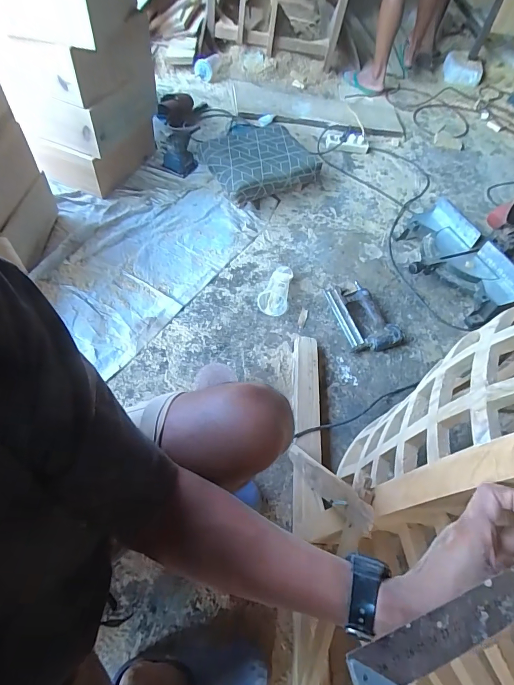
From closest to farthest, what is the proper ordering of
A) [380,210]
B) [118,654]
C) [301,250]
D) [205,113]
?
[118,654], [301,250], [380,210], [205,113]

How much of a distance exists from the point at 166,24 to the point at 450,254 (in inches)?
69.58

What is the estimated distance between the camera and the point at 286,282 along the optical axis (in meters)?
1.144

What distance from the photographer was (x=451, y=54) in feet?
6.954

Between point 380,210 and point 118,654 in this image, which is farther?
point 380,210

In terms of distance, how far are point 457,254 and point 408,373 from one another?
473 millimetres

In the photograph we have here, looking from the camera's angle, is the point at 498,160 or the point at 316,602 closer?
the point at 316,602

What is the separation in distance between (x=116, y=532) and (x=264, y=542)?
0.138 m

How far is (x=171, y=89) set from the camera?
1.748 m

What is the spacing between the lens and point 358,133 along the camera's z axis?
1.580m

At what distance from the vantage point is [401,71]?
1.953 meters

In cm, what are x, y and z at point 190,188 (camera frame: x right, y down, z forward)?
(-24.2, -56.4, 135.8)

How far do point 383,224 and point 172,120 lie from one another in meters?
0.942

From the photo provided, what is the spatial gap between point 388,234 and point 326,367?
0.641m

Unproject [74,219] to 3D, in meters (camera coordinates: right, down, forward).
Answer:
(-0.600, -0.403, 1.215)

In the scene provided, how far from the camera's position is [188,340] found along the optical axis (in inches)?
39.71

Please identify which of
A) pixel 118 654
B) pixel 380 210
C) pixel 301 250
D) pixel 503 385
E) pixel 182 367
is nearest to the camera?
pixel 503 385

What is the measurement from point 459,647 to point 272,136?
147.6cm

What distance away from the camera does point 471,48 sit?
6.610 feet

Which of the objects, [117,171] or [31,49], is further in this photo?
[117,171]

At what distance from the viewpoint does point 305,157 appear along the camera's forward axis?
129.5 cm

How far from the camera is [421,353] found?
1.095 meters

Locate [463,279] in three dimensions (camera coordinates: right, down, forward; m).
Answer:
(0.660, -0.201, 1.181)
